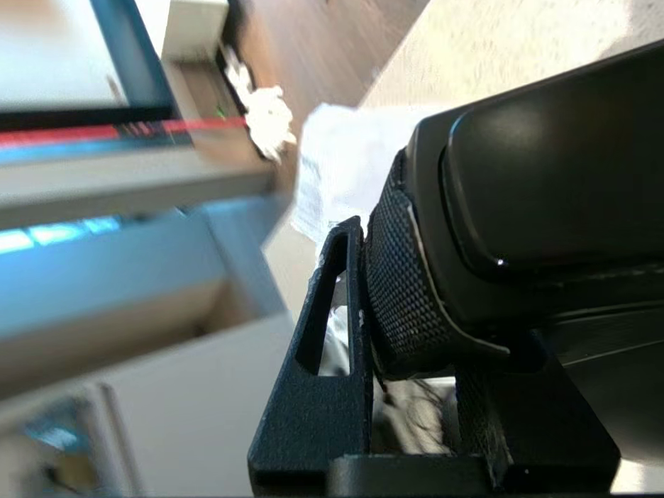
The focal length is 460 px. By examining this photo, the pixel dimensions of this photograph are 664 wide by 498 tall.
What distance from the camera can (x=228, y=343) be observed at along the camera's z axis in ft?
6.252

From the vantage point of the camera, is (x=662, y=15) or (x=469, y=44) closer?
(x=662, y=15)

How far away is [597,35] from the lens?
0.342m

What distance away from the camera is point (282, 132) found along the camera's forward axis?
2439mm

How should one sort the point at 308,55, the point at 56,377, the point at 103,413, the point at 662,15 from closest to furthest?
the point at 662,15 < the point at 103,413 < the point at 308,55 < the point at 56,377

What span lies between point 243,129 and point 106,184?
0.824 meters

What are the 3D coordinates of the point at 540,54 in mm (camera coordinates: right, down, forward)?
(180, -168, 384)

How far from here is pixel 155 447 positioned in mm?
1621

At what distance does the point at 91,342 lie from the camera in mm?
3336

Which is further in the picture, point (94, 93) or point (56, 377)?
point (56, 377)

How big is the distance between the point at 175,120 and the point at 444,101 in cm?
230.6

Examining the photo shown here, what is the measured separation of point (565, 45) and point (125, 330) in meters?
3.596

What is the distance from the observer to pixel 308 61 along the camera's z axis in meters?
2.157

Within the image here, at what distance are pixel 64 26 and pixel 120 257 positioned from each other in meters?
1.473

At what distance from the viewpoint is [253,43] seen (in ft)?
8.289

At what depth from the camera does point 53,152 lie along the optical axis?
2128mm

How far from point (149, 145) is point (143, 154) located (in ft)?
0.319

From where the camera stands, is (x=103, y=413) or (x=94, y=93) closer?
(x=103, y=413)

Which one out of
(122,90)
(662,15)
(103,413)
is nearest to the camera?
(662,15)

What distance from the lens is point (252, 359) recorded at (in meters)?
1.939

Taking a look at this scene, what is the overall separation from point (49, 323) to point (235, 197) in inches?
55.63

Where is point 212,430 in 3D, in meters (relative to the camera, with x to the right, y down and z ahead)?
(-0.445, 0.680, 1.730)

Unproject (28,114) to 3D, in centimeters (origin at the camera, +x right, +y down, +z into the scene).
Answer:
(-137.0, -60.7, 214.7)
